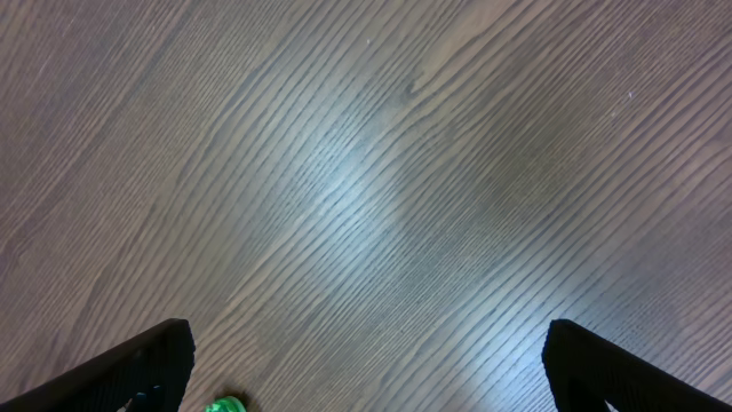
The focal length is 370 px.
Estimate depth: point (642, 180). 31.5 centimeters
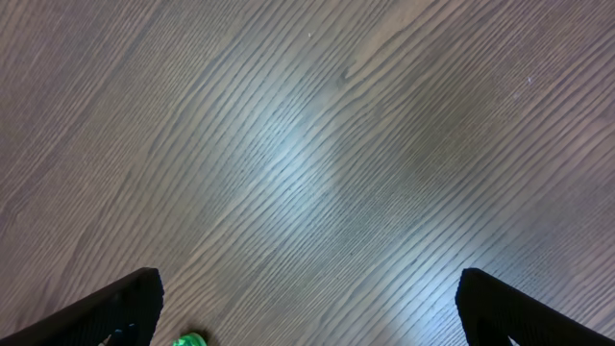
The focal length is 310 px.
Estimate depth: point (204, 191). 36.3 centimeters
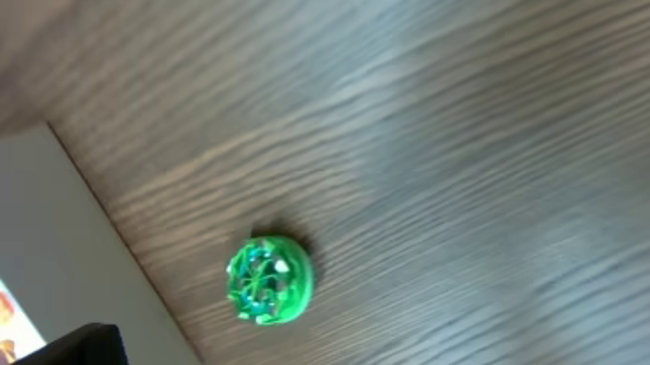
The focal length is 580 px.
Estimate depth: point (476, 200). 33.3 centimeters
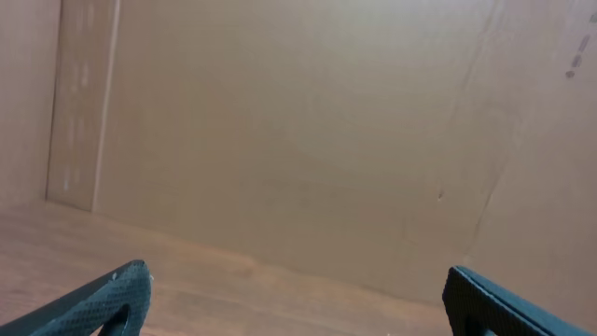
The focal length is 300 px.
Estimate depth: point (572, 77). 56.5 centimeters
